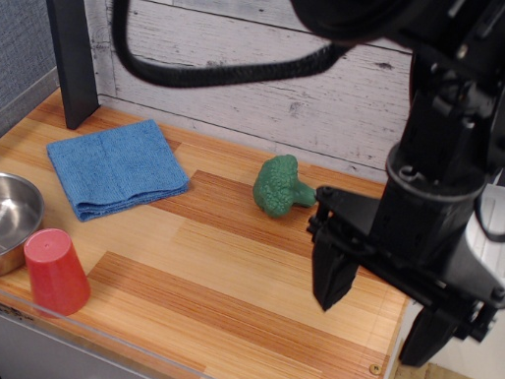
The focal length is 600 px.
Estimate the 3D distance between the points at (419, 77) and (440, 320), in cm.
11.0
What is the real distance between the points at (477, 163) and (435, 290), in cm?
7.5
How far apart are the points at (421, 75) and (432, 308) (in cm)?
10.7
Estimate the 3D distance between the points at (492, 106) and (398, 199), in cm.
5.4
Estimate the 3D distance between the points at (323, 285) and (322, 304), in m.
0.016
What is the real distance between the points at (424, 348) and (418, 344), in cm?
0.4
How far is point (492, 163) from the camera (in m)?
0.225
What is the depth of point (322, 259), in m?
0.312
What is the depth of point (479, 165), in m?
0.233
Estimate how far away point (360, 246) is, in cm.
30.4
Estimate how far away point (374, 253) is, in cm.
30.1
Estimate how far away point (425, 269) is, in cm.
27.0
